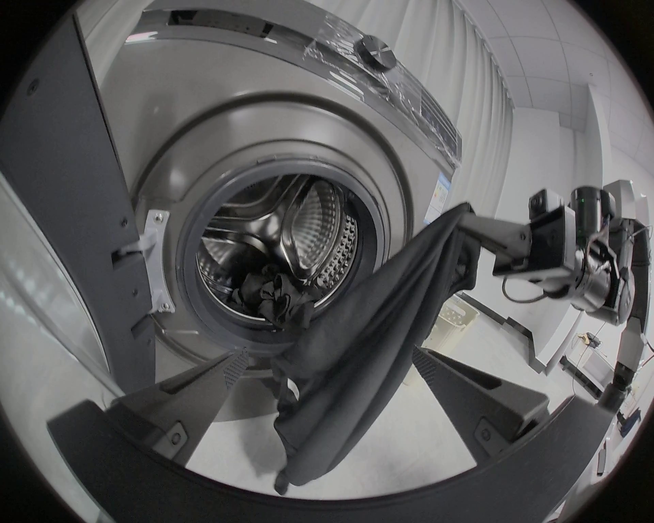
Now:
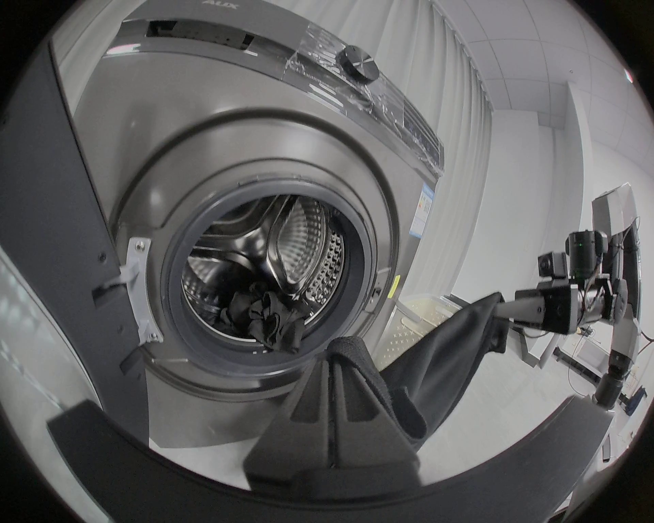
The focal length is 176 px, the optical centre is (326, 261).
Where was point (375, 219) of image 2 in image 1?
[390, 204]
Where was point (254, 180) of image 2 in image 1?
[272, 159]
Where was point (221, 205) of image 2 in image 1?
[239, 181]
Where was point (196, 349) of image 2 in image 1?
[206, 322]
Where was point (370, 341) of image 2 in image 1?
hidden
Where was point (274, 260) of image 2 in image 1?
[287, 245]
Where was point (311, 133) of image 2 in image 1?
[329, 117]
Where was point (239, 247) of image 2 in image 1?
[254, 230]
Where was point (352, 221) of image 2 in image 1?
[366, 203]
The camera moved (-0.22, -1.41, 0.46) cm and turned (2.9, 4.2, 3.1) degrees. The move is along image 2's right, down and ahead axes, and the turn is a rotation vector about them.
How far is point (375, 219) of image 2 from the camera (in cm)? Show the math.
In image 1: (390, 204)
Lens distortion: small
Corrected for the turn = (390, 204) rotated by (-2.9, -4.2, -3.1) degrees = (372, 212)
Disparity in y = 212 - 219 = -7 px, too small to triangulate
Estimated depth ≈ 29.0 cm
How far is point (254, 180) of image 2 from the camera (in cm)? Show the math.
In image 1: (272, 159)
Lens distortion: too large to triangulate
Estimated depth ≈ 16.8 cm
